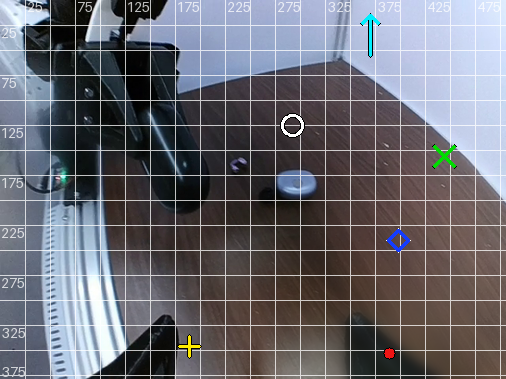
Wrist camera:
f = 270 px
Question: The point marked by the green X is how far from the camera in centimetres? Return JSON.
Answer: {"estimate_cm": 47.2}

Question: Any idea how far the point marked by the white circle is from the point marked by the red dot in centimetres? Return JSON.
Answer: {"estimate_cm": 49.0}

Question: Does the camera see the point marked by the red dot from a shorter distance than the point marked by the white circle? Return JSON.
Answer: {"estimate": true}

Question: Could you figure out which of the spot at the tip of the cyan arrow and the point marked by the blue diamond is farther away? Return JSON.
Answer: {"estimate": "spot at the tip of the cyan arrow"}

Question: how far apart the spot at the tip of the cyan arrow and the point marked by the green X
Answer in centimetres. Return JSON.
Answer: {"estimate_cm": 44.1}

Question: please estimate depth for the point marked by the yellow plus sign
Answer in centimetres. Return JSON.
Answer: {"estimate_cm": 27.1}

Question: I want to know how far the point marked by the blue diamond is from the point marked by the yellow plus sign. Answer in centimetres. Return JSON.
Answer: {"estimate_cm": 32.2}

